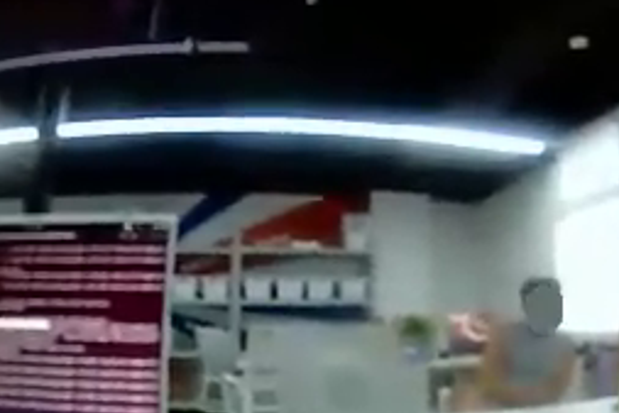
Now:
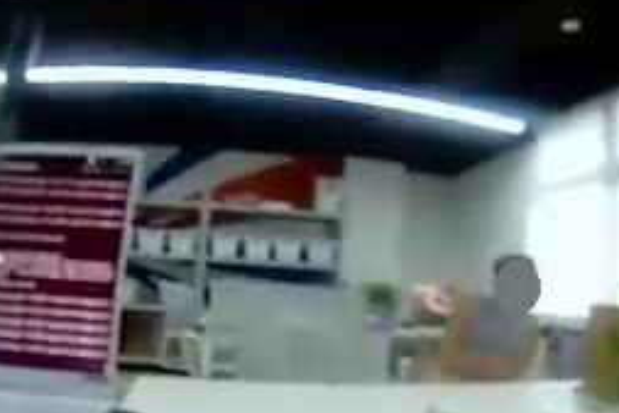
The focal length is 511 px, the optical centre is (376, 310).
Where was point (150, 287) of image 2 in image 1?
[186, 333]
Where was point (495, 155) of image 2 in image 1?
[517, 177]
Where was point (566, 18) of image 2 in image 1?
[573, 35]
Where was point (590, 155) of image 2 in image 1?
[610, 169]
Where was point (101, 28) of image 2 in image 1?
[118, 81]
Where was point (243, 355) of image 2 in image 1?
[283, 396]
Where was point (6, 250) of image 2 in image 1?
[52, 316]
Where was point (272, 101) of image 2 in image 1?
[293, 142]
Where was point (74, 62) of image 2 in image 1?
[101, 116]
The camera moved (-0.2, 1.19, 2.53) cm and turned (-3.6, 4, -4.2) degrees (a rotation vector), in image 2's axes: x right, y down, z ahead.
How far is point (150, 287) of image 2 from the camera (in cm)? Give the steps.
Match in image 1: (186, 333)
Lens distortion: too large to triangulate
Estimated depth ≈ 496.6 cm
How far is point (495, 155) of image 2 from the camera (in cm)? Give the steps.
Match in image 1: (517, 177)
Lens distortion: too large to triangulate
Estimated depth ≈ 522.0 cm
